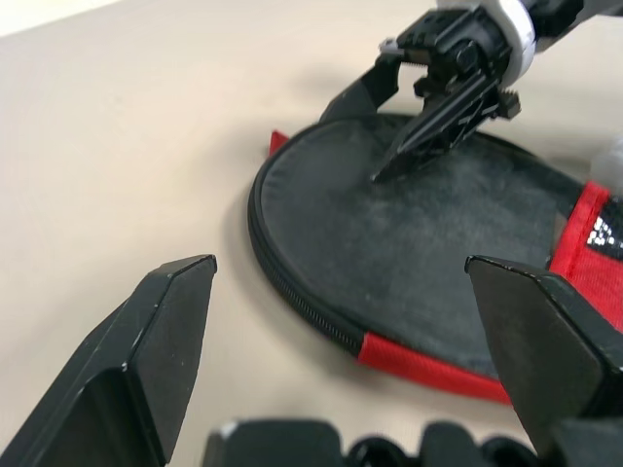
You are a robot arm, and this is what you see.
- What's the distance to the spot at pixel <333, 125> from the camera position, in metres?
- about 0.245 m
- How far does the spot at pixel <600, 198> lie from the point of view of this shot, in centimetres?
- about 20.6 cm
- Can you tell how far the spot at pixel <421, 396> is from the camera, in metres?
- about 0.156 m
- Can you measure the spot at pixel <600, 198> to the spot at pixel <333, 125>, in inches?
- about 6.2 in
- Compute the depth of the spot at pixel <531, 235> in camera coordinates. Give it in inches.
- about 7.9 in
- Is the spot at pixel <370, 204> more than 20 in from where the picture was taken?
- no
